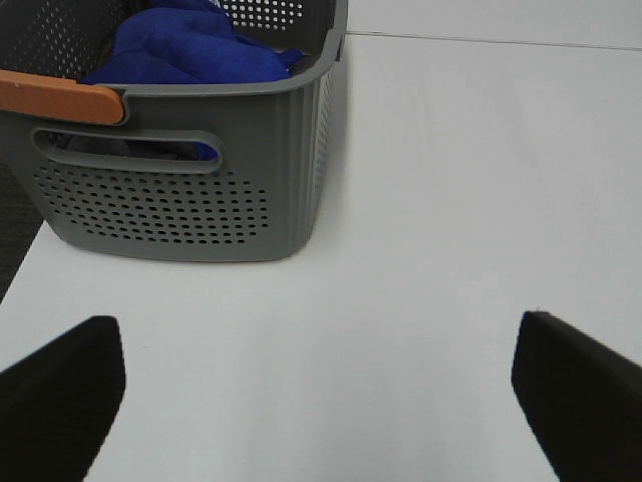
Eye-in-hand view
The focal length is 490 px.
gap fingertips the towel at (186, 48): 41.9 centimeters.
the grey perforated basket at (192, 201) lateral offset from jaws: 9.0 centimeters left.
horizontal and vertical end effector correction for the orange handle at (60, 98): 14.3 centimeters left; 3.6 centimeters up.
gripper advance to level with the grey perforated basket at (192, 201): 24.4 centimeters.
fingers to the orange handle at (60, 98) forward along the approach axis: 18.7 centimeters.
